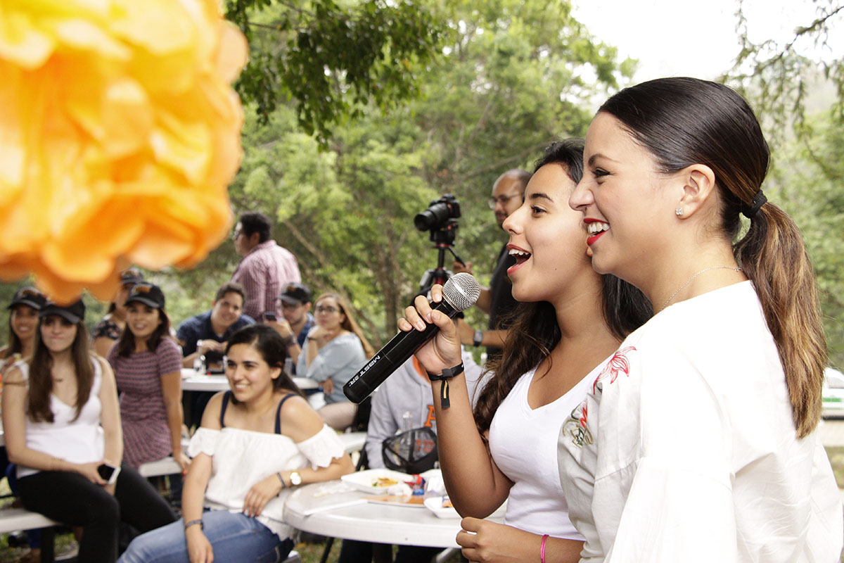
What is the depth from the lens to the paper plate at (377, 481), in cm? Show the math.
Edge pixels: (341, 479), (412, 479)
Physical size parallel to the image plane: about 32.8 cm
Size in pixels = 412 - 341 = 71 px
Focal length: about 720 px
Depth = focal length * physical size / size in pixels = 720 * 32.8 / 71 = 332.6 cm
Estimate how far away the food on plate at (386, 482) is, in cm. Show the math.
Edge pixels: (372, 482), (398, 482)
Physical size parallel to the image plane: about 11.9 cm
Size in pixels = 398 - 372 = 26 px
Depth = focal length * physical size / size in pixels = 720 * 11.9 / 26 = 329.5 cm
